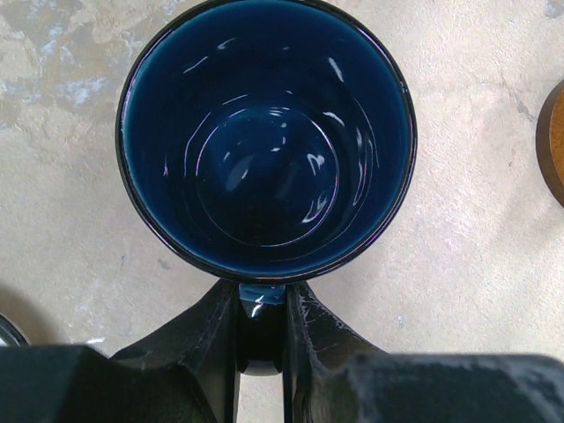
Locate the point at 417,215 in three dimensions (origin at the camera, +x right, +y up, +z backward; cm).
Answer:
(7.9, -0.2, -22.1)

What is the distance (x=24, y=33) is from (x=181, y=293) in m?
0.17

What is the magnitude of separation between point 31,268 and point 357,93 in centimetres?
18.9

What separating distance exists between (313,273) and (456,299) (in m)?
0.14

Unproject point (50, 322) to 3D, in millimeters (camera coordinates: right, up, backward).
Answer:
(-123, -59, -200)

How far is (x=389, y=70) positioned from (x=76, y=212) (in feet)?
0.58

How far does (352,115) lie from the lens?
140 millimetres

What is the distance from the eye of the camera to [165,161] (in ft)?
0.45

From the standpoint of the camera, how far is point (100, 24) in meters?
0.22

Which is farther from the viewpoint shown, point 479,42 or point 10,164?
point 479,42

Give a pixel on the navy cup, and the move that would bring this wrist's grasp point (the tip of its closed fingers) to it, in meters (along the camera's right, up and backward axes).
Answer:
(267, 132), offset (0.000, 0.060, -0.015)

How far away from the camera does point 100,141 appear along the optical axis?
212 millimetres

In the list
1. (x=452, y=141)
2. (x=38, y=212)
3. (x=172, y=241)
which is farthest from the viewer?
(x=452, y=141)

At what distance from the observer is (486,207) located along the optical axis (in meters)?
0.23

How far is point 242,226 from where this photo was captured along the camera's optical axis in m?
0.17

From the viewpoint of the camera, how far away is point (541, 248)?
8.86 inches

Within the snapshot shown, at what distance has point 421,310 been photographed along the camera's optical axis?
216mm

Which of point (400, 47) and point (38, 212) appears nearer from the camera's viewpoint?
point (38, 212)
